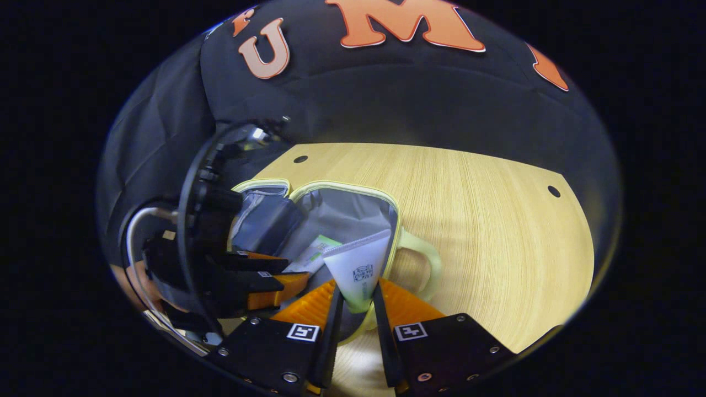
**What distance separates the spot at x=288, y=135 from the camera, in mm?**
Approx. 643mm

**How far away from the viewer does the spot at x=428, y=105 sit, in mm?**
Approx. 369mm

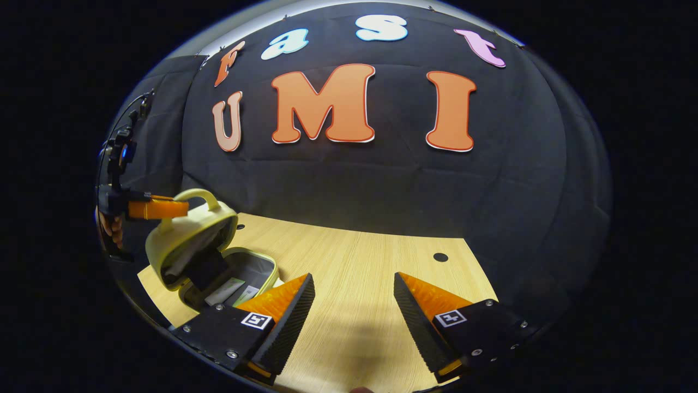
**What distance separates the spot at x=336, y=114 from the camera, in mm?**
Approx. 467mm

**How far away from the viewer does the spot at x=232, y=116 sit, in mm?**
Approx. 533mm

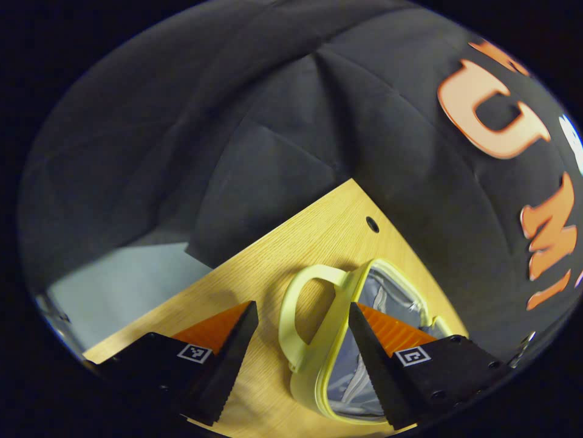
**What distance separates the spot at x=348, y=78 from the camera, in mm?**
Approx. 432mm

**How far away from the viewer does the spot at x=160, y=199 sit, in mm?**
Approx. 600mm

